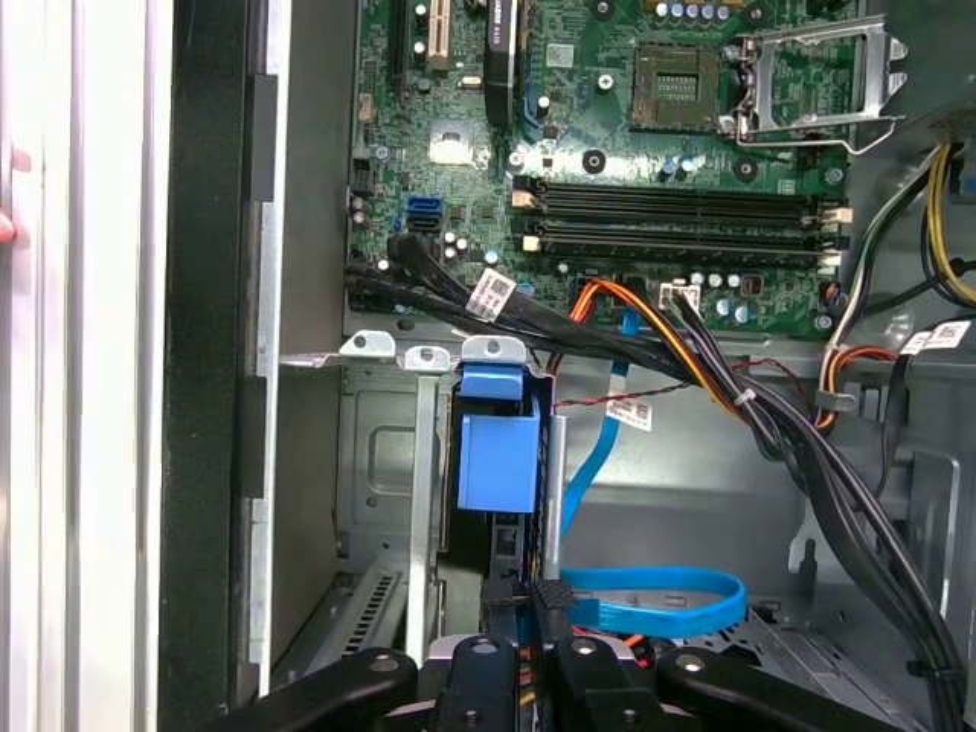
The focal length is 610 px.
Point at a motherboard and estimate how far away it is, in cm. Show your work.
Pixel: (554, 138)
Edges: (352, 155), (847, 170)
Size in pixels = √((847 − 352)² + (170 − 155)²) = 495 px
True size ≈ 24.7 cm
Depth = focal length × true size / size in pixels = 610 × 24.7 / 495 = 30.4 cm
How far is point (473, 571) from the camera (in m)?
0.173
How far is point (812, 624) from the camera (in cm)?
31.2
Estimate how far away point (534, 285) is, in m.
0.304
